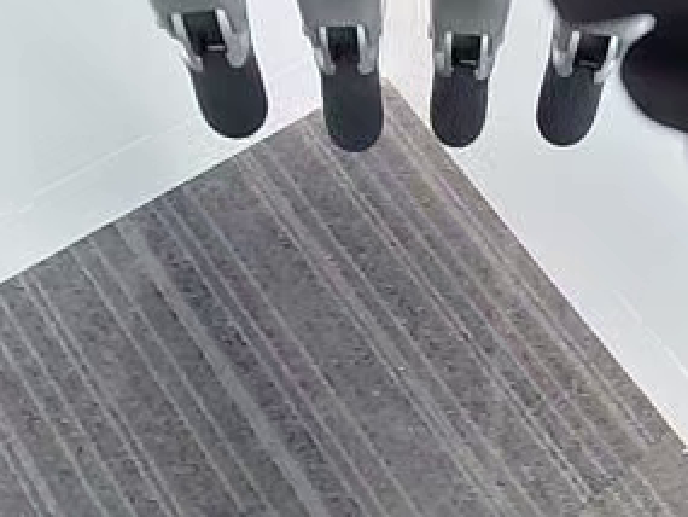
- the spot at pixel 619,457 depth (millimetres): 609
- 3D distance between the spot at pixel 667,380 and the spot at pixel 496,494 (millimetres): 170
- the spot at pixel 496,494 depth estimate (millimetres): 611
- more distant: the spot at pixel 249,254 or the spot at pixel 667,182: spot at pixel 249,254
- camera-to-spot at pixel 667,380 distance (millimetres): 570
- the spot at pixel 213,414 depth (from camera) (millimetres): 653
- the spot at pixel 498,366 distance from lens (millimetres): 642
